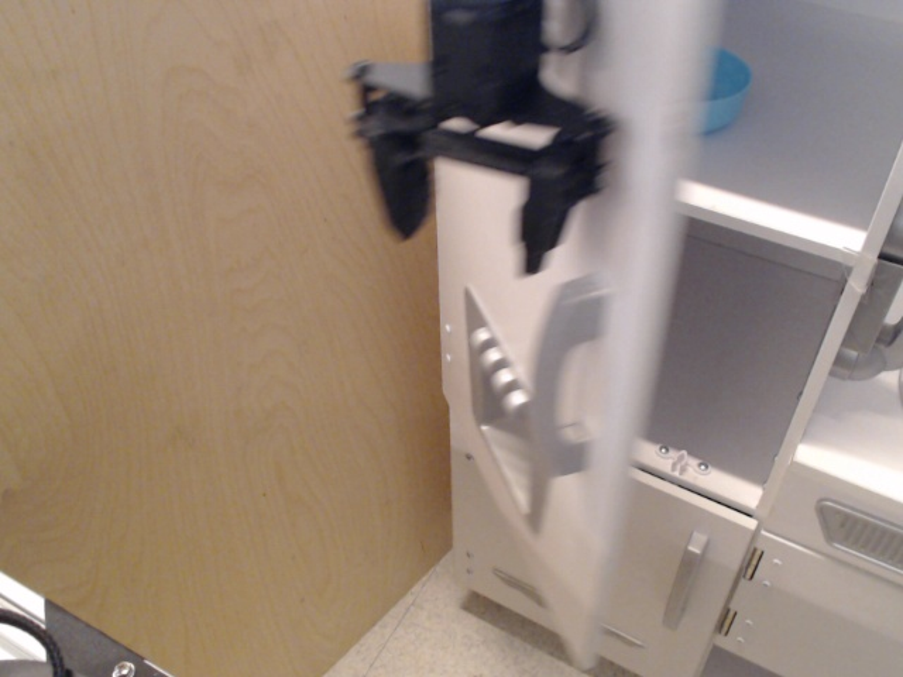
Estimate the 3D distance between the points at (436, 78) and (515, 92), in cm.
3.0
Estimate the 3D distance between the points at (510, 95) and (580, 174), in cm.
3.8
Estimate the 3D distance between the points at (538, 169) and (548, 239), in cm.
3.0
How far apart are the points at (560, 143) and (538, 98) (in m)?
0.019
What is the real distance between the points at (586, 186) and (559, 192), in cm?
1.1
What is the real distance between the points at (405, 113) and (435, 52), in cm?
4.4
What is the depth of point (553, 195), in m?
0.312
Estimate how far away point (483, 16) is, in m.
0.283
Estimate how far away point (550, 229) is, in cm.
32.4
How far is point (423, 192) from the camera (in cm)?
37.0
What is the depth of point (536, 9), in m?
0.310
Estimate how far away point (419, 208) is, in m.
0.371
